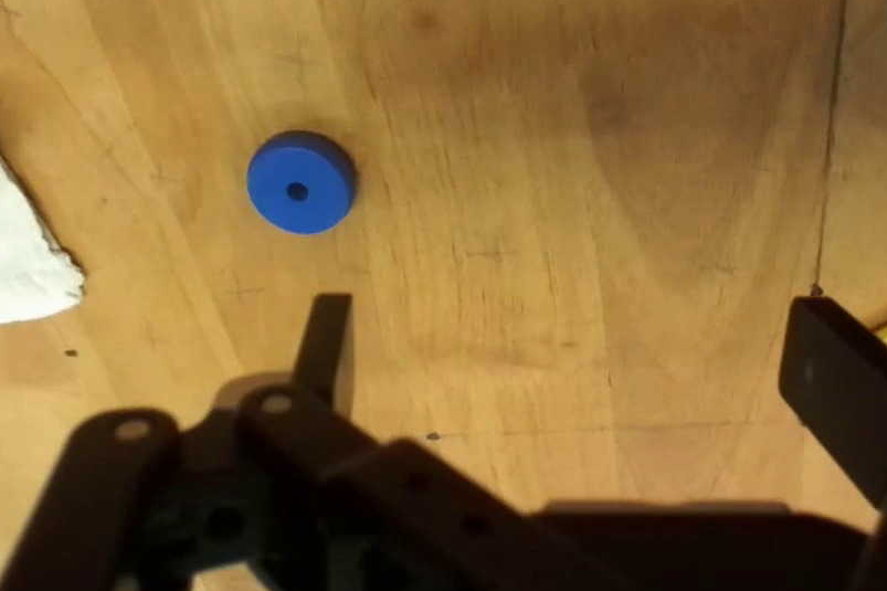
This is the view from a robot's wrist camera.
Q: Would the blue disc be too wide for fingers opened to 25 mm?
Options: Yes | No
A: Yes
Q: Left or right: in which direction does the blue disc need to move to be horizontally centred, with the camera kept still?
Options: right | left
A: right
